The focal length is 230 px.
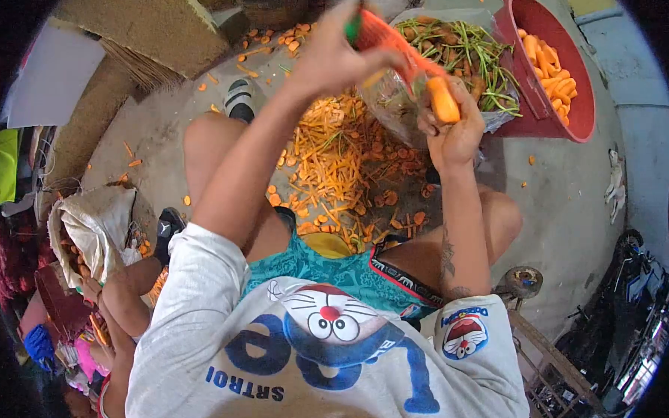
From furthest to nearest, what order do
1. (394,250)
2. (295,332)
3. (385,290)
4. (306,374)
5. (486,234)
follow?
(394,250)
(385,290)
(486,234)
(295,332)
(306,374)

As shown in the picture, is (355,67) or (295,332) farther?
(295,332)

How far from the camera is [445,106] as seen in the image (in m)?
0.230

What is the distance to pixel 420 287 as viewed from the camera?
1.301 feet

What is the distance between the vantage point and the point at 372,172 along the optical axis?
809mm

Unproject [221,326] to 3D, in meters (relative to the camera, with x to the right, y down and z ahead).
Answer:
(-0.111, 0.114, 0.183)

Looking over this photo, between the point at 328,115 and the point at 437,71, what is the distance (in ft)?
1.835

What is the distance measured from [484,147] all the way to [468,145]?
29.05 inches

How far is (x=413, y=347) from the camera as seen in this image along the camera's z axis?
22.0cm

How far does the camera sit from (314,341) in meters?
0.223

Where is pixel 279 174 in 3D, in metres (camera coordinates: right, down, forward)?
(-0.198, -0.125, 0.810)

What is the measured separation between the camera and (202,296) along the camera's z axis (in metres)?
0.192

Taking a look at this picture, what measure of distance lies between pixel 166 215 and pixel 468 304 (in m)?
1.029

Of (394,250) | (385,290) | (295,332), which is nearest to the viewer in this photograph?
(295,332)

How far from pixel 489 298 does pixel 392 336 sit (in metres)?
0.187

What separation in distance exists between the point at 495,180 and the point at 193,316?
1.097 meters

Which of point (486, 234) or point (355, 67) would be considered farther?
point (486, 234)

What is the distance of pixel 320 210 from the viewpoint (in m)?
0.828

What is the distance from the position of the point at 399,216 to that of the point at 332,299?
62.7cm

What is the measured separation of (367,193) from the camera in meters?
0.827

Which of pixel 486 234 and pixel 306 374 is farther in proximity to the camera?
pixel 486 234

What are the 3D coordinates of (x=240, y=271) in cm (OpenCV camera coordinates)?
(-12.9, 8.5, 28.9)

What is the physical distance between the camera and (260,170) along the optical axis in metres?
0.244
